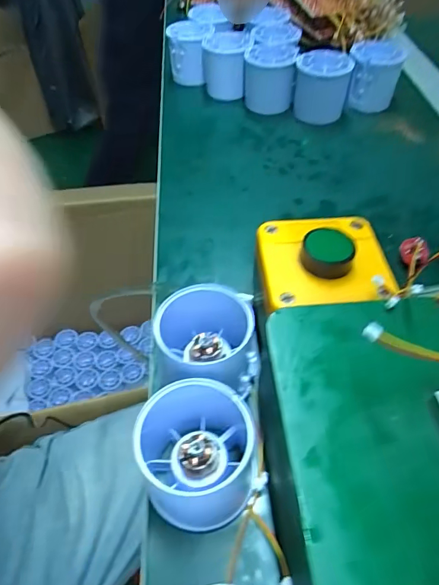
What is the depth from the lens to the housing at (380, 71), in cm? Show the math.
Edges: (376, 40), (376, 113)
Physical span across the view ≈ 7.7 cm
Span in pixels = 113 - 40 = 73 px
Focal length ≈ 420 px
Depth = focal length · physical span / span in pixels = 420 · 7.7 / 73 = 44.3 cm
